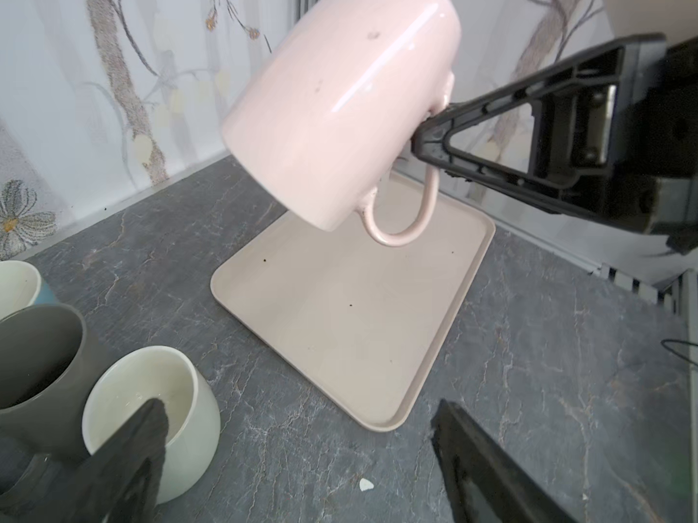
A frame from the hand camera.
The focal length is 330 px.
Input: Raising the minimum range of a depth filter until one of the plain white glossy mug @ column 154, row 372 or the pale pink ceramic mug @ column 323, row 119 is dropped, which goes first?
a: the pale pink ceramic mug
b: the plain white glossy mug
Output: a
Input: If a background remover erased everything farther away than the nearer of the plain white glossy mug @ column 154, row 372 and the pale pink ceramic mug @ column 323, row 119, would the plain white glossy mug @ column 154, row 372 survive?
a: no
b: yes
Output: a
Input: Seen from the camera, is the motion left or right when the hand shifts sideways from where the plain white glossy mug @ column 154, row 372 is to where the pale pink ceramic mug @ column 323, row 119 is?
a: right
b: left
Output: a
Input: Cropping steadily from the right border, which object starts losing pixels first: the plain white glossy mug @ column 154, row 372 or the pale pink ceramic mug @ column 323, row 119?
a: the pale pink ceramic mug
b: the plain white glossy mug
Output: a
